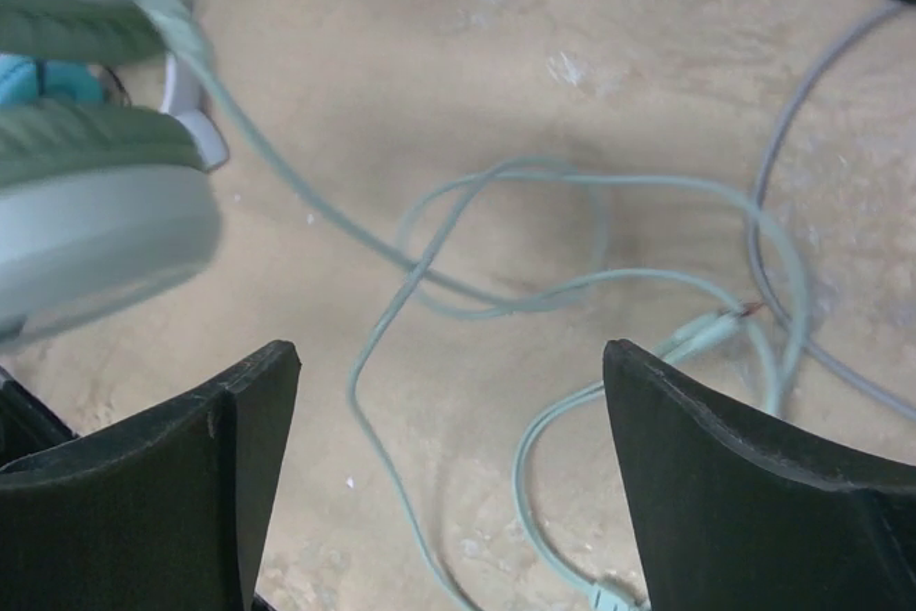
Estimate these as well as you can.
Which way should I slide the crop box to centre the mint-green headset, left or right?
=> left
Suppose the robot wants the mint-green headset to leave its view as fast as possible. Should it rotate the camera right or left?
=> right
